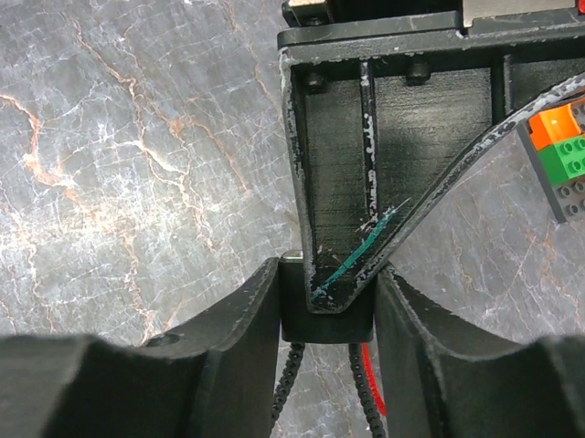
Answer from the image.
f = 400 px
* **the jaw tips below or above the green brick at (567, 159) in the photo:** Below
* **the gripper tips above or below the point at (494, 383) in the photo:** Above
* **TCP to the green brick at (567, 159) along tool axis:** 15.6 cm
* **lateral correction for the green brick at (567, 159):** Right
